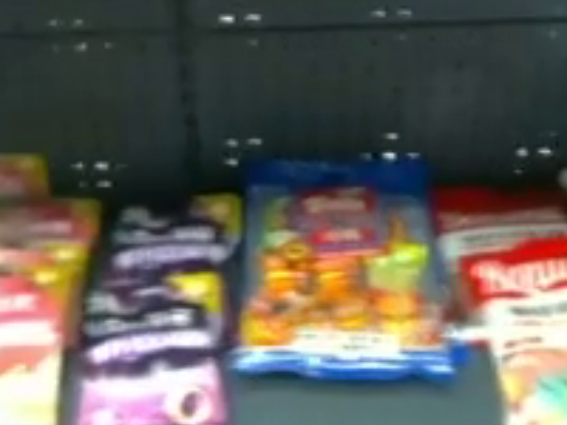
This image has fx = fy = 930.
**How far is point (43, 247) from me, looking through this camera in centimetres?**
78.0

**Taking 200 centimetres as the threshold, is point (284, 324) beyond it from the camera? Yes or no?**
no

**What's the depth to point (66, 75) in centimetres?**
79.0

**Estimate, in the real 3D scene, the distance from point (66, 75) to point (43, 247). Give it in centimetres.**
14.5

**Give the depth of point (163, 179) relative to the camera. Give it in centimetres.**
85.6

